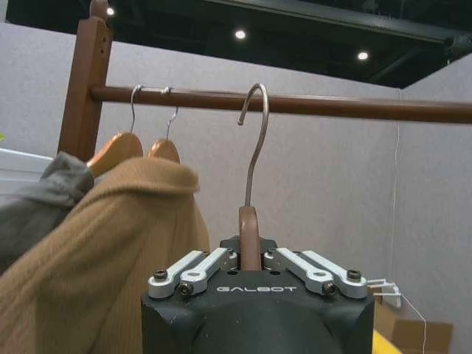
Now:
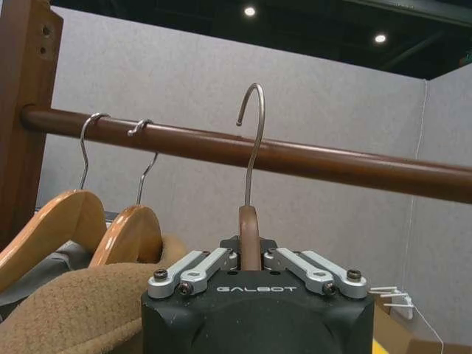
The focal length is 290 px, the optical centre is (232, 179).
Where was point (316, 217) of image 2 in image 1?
[307, 216]
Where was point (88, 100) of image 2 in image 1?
hidden
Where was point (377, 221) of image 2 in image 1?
[364, 218]
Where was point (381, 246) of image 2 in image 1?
[369, 242]
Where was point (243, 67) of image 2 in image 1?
[235, 82]
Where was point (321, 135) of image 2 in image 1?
[309, 140]
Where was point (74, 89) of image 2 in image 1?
hidden
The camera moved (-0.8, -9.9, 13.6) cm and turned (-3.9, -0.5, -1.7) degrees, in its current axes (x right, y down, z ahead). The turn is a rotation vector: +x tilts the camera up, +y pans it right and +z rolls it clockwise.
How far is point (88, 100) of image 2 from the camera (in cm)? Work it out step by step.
In image 1: hidden, so can't triangulate
Estimated depth ≈ 161.9 cm
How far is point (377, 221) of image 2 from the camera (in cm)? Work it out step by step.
In image 1: (364, 218)
Lens distortion: small
With the camera's turn undone = (364, 218) rotated by (3.9, 0.5, 1.7) degrees = (365, 202)
Shift in y = 202 - 221 = -19 px
Pixels from centre = 202 - 179 = 23 px
Depth = (focal length × move down - pixels from centre × move ahead) / shift = (290 × (-9.9) - 23 × 13.6) / (-19) = (-2871 - 312.8) / (-19) = -3183.8 / (-19) = 167.6 cm
